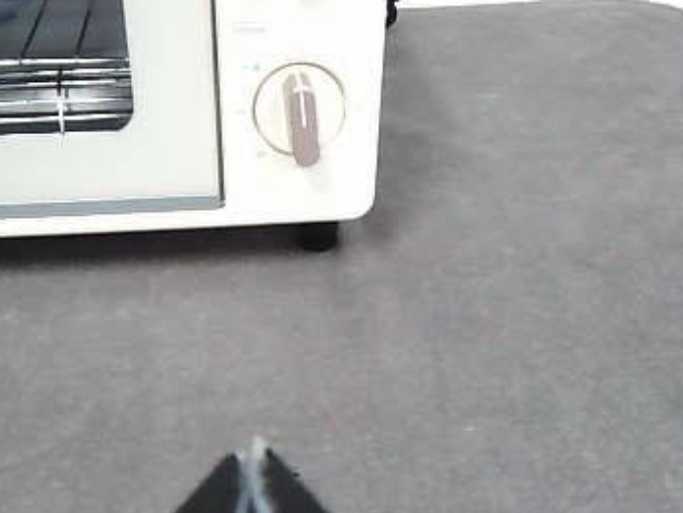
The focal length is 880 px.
Operator: How far from the camera would you say the point at [642, 350] is?
Robot: The range from the camera to the point at [642, 350] is 0.359 m.
Operator: I'd like the distance from the camera to the point at [328, 384].
Robot: From the viewpoint of this photo, the point at [328, 384] is 0.328 m away.
Operator: In three-dimensional space, how far apart are the point at [566, 120] and the point at [328, 384]?
Robot: distance from the point at [566, 120] to the point at [328, 384] is roughly 0.298 m
